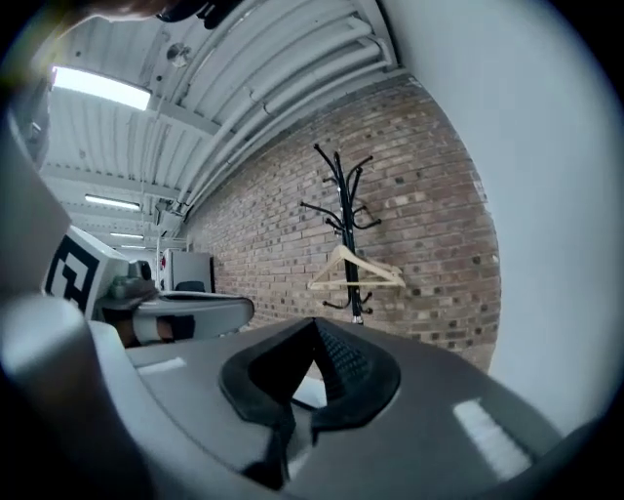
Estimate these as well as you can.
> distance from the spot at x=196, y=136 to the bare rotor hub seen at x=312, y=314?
I can't tell, because I don't see any bare rotor hub.
